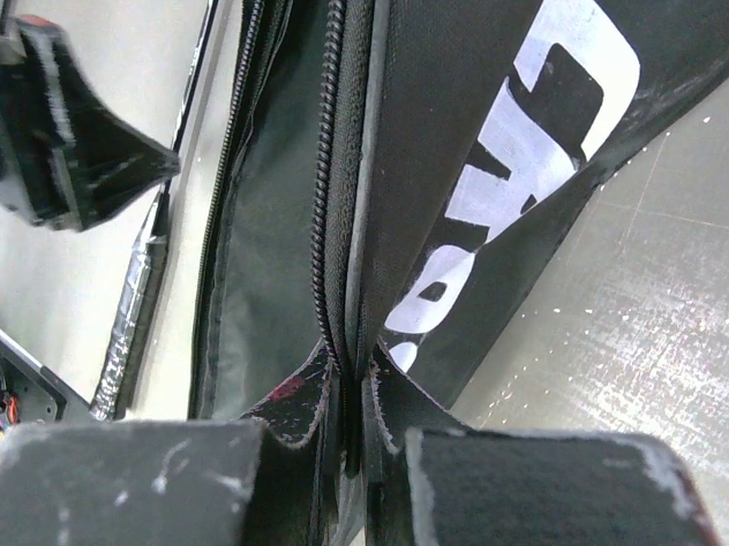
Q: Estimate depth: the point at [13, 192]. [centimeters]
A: 21.7 cm.
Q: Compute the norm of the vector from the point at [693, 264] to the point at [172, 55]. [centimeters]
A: 37.7 cm.
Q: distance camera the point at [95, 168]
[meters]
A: 0.246 m.
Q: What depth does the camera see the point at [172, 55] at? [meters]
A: 0.352 m.
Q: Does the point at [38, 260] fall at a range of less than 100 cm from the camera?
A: Yes.
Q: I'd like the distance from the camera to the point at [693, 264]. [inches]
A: 8.6 in.
